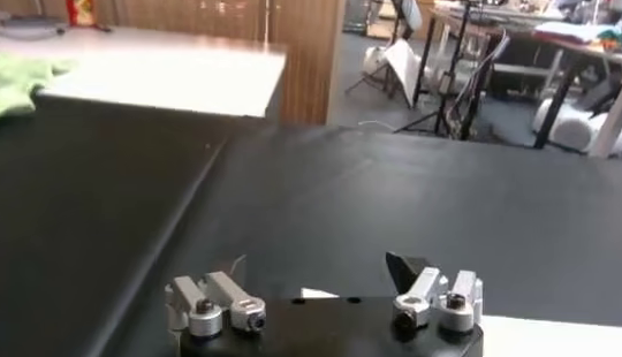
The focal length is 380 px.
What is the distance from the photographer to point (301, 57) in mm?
1059

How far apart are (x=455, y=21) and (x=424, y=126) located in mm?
714

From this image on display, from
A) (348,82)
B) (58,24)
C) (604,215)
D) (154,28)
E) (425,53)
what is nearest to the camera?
(604,215)

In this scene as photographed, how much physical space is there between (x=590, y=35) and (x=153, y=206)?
1.94 metres

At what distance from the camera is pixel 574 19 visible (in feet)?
8.61

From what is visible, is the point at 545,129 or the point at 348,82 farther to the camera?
the point at 348,82

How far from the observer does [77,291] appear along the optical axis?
27.4cm

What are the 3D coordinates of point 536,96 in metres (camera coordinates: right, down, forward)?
(2.205, -0.806, 3.713)

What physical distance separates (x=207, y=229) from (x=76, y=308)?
119 mm

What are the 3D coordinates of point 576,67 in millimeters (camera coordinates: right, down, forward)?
(1465, -613, 2089)

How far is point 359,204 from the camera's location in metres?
0.41

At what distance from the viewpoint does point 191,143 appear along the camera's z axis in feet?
1.59

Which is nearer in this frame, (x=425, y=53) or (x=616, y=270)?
(x=616, y=270)

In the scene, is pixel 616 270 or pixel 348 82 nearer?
pixel 616 270

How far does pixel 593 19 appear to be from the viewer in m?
2.46

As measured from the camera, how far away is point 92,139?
471 millimetres

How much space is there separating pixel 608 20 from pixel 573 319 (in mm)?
2945

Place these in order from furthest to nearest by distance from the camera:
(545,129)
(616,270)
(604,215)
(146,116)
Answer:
(545,129), (146,116), (604,215), (616,270)

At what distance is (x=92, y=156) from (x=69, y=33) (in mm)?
697

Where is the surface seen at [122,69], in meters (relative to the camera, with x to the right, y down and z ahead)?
(-0.373, -0.215, 0.734)

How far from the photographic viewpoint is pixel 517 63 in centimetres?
365.4

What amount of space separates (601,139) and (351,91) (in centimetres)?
208.1

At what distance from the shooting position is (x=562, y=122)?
255.2 cm
